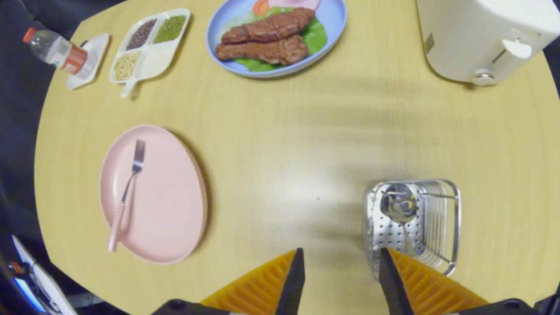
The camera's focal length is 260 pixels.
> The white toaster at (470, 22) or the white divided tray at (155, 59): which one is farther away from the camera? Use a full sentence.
Of the white toaster at (470, 22) and the white divided tray at (155, 59), the more remote from the camera is the white divided tray.
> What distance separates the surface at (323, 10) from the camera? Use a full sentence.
From where the picture was taken, the surface at (323, 10) is about 12.7 in away.
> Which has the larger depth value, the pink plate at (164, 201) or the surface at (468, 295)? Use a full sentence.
Between the pink plate at (164, 201) and the surface at (468, 295), the more distant from the lens is the pink plate at (164, 201).
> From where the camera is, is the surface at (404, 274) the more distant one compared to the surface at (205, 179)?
no
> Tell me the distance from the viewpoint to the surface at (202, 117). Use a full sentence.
The surface at (202, 117) lies at roughly 13.8 in from the camera.
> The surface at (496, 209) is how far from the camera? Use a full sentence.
The surface at (496, 209) sits 9.5 in from the camera.
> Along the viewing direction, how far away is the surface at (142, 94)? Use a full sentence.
From the lens, the surface at (142, 94) is about 15.1 in away.
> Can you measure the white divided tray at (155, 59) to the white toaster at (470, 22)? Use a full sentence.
The segment joining the white divided tray at (155, 59) and the white toaster at (470, 22) has a length of 17.6 in.
